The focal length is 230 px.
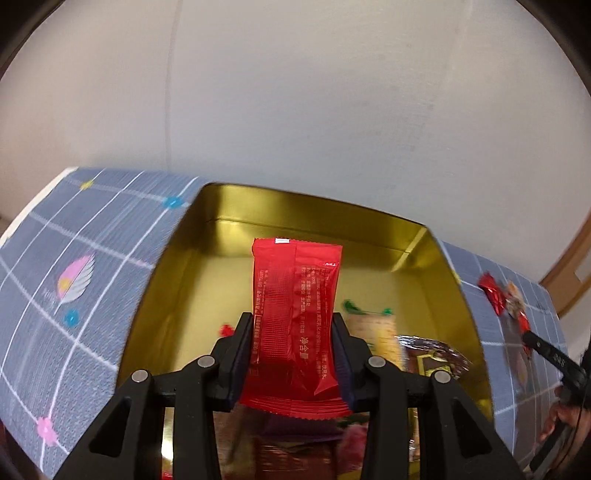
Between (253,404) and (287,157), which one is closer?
(253,404)

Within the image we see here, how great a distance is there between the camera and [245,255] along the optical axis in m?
0.23

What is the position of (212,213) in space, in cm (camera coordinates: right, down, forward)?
(-9.0, -5.0, 24.6)

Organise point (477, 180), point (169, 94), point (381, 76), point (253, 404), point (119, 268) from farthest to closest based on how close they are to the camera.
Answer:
point (477, 180) → point (169, 94) → point (381, 76) → point (119, 268) → point (253, 404)

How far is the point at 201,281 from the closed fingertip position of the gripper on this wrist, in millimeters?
109

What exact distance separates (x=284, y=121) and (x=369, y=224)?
0.612ft

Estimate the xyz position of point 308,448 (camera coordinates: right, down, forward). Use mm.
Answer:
(11, 121, 104)

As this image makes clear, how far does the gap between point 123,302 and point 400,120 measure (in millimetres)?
404

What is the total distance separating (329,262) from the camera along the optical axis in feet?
0.38

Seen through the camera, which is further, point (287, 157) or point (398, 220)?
point (287, 157)

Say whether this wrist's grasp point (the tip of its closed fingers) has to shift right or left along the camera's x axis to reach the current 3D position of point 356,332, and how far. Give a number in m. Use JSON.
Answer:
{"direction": "right", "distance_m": 0.054}

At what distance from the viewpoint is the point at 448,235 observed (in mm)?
383

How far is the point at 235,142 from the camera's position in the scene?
31.0 centimetres

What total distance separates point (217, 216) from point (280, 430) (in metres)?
0.23

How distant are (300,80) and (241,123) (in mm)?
108

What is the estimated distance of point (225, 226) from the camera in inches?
9.94

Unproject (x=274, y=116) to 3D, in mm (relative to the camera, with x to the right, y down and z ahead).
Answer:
(-24, -199, 275)

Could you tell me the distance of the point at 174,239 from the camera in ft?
0.54

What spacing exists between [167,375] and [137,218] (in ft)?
0.80

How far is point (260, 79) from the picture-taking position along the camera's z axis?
235 mm

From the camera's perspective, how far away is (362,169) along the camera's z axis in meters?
0.32

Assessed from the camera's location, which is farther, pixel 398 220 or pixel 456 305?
pixel 398 220

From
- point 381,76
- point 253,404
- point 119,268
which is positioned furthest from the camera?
point 381,76

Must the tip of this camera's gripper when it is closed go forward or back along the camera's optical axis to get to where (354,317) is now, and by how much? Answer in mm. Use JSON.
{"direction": "forward", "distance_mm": 55}

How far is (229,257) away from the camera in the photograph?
0.23 m

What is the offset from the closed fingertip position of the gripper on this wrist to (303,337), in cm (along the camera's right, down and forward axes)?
(0.6, 0.3, -2.8)

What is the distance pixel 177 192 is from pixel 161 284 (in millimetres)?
188
